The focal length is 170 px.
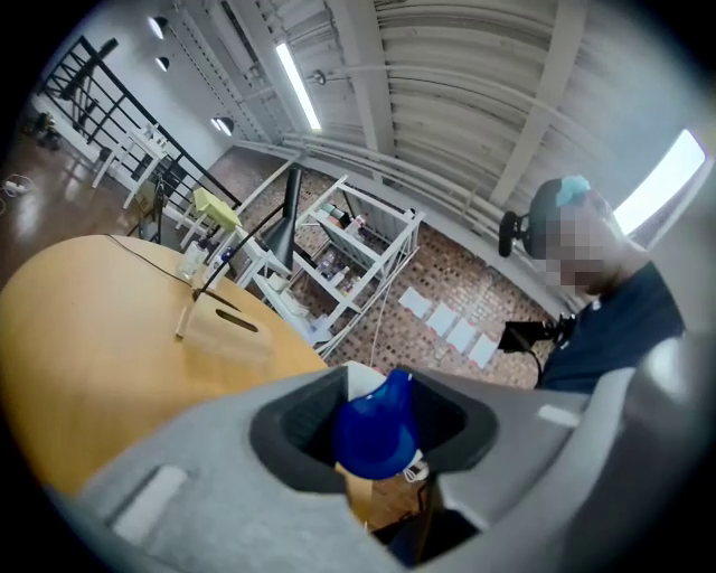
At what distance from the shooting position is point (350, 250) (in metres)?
1.825

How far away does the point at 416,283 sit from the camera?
175.4 cm

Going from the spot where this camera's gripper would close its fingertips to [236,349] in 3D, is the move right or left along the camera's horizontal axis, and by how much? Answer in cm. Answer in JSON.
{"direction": "left", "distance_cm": 33.0}

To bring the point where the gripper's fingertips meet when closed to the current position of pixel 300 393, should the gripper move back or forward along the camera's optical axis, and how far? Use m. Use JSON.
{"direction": "back", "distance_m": 0.052}

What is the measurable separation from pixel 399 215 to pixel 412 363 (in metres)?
1.378

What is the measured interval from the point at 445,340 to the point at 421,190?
172.3 cm

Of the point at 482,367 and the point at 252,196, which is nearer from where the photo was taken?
the point at 482,367

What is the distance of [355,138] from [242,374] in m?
2.956

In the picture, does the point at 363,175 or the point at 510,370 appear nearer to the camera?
the point at 510,370

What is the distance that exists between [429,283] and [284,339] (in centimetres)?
150.2

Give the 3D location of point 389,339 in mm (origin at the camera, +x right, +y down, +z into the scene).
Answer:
(248, 564, 1632)

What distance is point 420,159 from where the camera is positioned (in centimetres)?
180.3

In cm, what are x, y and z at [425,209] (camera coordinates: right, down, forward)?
(77.7, -95.0, 199.7)

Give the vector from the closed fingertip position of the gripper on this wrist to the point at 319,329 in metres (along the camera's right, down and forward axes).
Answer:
(-0.340, 0.282, 1.067)

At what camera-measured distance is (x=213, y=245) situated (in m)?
2.412

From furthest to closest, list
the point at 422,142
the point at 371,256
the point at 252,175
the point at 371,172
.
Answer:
the point at 252,175 > the point at 371,172 > the point at 422,142 > the point at 371,256

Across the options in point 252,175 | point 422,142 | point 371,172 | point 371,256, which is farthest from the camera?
point 252,175

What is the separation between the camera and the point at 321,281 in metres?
1.275

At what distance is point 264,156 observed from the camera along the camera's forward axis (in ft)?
10.140

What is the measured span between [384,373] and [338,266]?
1.264 metres

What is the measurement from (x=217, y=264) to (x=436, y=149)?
2215 millimetres

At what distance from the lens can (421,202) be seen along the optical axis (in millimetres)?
2063

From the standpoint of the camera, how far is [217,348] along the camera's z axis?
1.020 ft

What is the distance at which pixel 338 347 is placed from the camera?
168.5cm

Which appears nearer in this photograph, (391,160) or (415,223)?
(415,223)

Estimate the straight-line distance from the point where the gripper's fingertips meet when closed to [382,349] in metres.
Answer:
1.633

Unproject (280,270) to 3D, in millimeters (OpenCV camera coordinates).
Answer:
(-980, -154, 1821)
